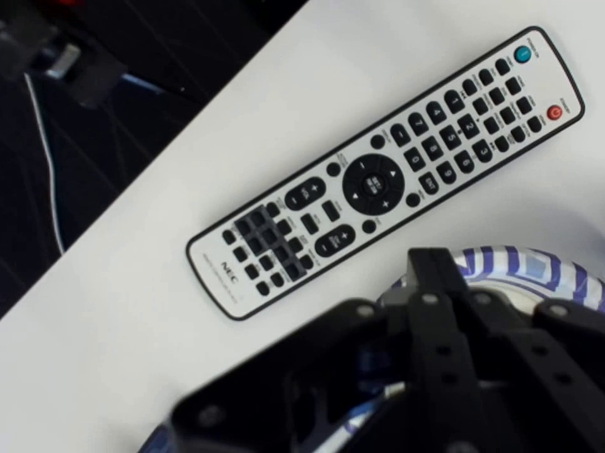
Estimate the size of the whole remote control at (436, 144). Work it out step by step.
Actual span ≈ 20.7 cm
Edge pixels: (204, 286), (565, 66)
Span in pixels = √((565 - 204)² + (286 - 66)²) = 423 px
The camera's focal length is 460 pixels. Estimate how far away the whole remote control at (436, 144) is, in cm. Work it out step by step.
Depth = focal length × actual span / span in pixels = 460 × 20.7 / 423 = 22.5 cm
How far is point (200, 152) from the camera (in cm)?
24.2
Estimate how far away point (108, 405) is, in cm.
26.8
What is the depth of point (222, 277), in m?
0.237
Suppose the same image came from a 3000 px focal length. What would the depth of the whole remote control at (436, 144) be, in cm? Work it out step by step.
Depth = focal length × actual span / span in pixels = 3000 × 20.7 / 423 = 146.8 cm
